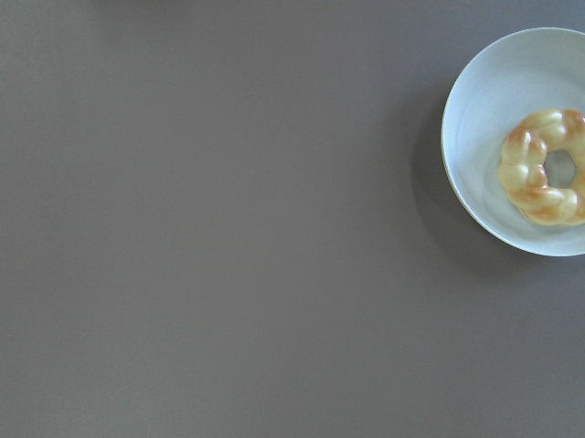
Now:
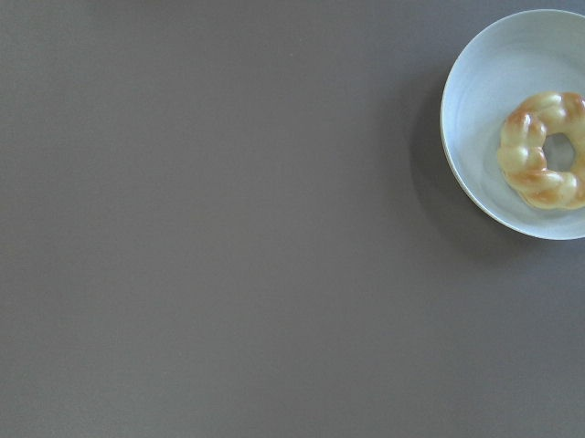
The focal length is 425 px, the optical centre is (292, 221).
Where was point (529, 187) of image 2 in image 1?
[530, 204]
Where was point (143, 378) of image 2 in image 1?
[150, 389]
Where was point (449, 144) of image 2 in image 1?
[449, 161]
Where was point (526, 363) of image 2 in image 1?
[526, 378]
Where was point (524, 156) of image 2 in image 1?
[524, 174]
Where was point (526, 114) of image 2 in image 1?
[527, 132]
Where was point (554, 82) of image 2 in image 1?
[555, 99]
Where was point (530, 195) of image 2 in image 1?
[531, 212]
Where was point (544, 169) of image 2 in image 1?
[544, 186]
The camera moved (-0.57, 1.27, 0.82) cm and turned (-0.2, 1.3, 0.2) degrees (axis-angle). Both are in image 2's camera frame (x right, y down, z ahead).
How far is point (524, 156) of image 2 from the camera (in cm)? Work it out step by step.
Same point in image 1: (524, 174)
Lens distortion: small
Corrected for the turn = (524, 174) rotated by (0.2, -1.3, -0.2) degrees = (512, 172)
Shift in y = 172 - 156 = 16 px
Pixels from centre = 172 - 221 = -49 px
Depth = (focal length * move down - pixels from centre * move ahead) / shift = (425 * 1.27 - (-49) * 0.82) / 16 = (539.75 - (-40.18)) / 16 = 579.93 / 16 = 36.2 cm
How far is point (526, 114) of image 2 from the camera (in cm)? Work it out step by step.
Same point in image 1: (527, 132)
Lens distortion: small
Corrected for the turn = (527, 132) rotated by (0.2, -1.3, -0.2) degrees = (514, 131)
Shift in y = 131 - 114 = 17 px
Pixels from centre = 131 - 221 = -90 px
Depth = (focal length * move down - pixels from centre * move ahead) / shift = (425 * 1.27 - (-90) * 0.82) / 17 = (539.75 - (-73.8)) / 17 = 613.55 / 17 = 36.1 cm
